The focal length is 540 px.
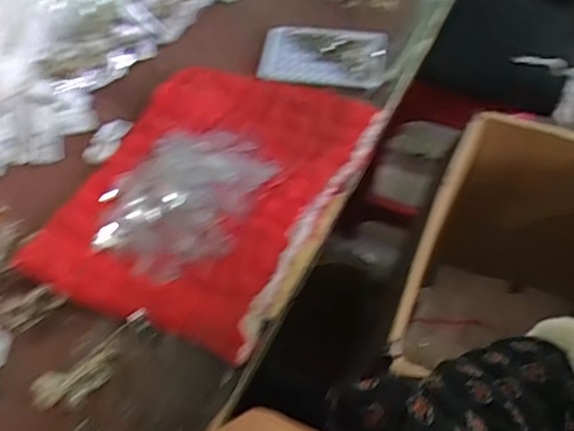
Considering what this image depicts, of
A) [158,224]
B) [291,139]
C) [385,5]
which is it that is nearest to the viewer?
[158,224]

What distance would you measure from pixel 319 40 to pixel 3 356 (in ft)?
1.55

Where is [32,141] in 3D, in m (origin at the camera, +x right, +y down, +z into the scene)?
(-0.257, -0.075, 0.544)

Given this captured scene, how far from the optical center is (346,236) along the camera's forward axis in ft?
4.71

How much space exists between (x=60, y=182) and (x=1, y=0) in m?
0.21

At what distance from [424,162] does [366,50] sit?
1.04 m

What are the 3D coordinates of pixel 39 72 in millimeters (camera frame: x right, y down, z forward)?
(-270, -156, 590)

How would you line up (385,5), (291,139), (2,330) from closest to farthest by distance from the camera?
(2,330) < (291,139) < (385,5)

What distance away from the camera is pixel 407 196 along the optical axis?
1.44 m

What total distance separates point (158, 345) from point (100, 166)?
0.685ft

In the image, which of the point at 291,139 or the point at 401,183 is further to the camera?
the point at 401,183

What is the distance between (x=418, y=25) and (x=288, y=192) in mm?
350

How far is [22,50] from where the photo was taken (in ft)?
1.90

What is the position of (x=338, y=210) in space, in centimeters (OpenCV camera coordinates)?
(4.7, -0.4, 49.7)

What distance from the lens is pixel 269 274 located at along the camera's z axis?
1.500 feet

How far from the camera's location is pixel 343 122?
0.56 meters

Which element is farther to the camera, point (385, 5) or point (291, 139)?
point (385, 5)

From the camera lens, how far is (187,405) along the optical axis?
1.288 ft

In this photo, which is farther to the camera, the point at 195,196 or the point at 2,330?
the point at 195,196

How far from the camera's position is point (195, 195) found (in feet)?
1.64

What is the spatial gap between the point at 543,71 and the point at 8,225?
2.942 ft

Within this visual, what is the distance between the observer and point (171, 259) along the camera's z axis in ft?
1.52

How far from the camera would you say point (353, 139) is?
1.804 ft
